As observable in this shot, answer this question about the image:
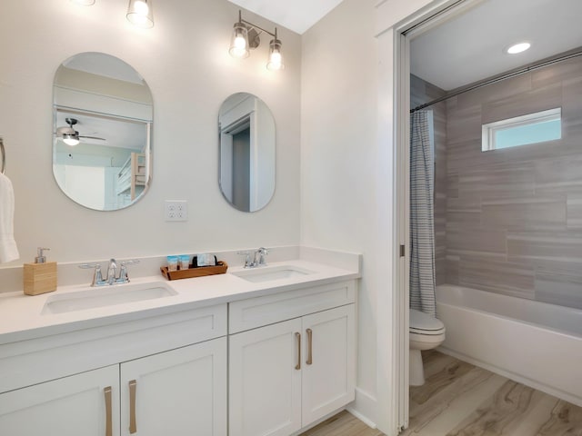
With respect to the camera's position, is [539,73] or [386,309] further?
[539,73]

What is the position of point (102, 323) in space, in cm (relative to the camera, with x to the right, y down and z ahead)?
(-62, 35, 93)

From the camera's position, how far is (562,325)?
7.24ft

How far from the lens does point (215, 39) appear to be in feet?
5.71

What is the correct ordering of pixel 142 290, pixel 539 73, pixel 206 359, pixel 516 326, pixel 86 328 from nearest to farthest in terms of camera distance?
pixel 86 328 < pixel 206 359 < pixel 142 290 < pixel 516 326 < pixel 539 73

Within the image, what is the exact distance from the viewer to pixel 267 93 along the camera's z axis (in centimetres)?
196

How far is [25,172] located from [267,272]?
1290 mm

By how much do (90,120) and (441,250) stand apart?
3.08 meters

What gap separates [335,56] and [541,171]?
1973 mm

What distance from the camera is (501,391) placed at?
1886 mm

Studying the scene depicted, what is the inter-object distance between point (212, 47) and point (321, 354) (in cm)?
190

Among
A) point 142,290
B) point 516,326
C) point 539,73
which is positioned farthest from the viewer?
point 539,73

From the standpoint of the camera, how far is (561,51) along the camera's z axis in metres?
2.21

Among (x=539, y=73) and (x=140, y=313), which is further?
(x=539, y=73)

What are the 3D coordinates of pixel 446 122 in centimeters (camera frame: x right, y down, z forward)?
(162, -100, 295)

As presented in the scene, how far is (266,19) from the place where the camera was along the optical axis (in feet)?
6.35

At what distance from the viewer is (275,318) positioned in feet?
4.42

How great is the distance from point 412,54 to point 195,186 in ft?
6.60

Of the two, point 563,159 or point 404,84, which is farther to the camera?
point 563,159

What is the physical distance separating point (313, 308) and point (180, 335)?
662mm

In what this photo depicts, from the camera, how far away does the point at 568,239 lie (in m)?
2.20

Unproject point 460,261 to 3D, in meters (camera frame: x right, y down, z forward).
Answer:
(1.72, 0.44, 2.85)

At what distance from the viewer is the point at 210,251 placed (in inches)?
68.3
